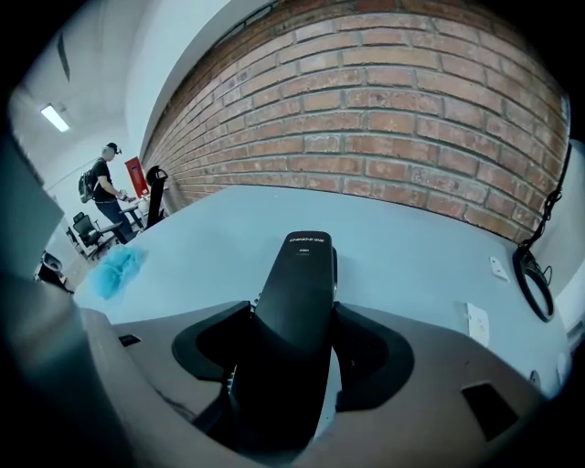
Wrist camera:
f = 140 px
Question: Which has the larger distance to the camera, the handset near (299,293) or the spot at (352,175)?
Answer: The more distant is the spot at (352,175).

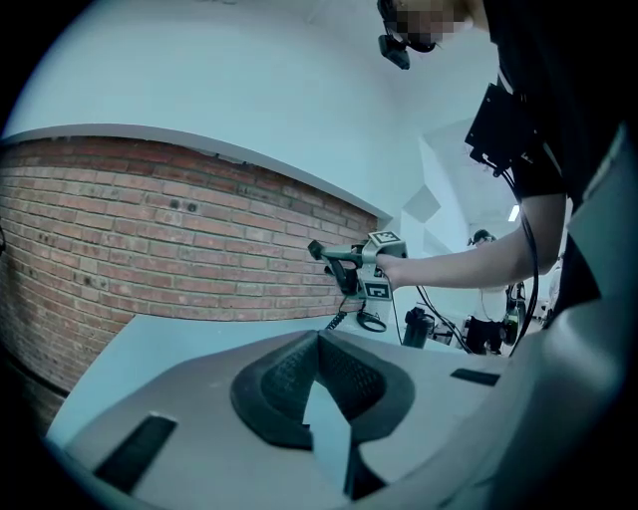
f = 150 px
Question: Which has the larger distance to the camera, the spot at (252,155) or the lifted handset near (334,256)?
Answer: The more distant is the spot at (252,155).

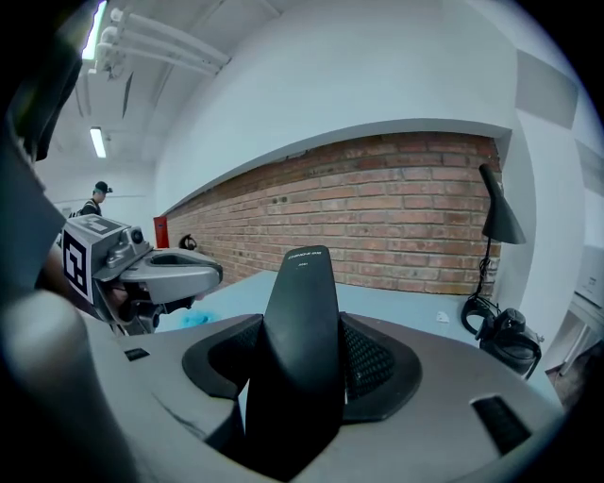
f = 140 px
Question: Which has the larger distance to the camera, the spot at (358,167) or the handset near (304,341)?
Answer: The more distant is the spot at (358,167).

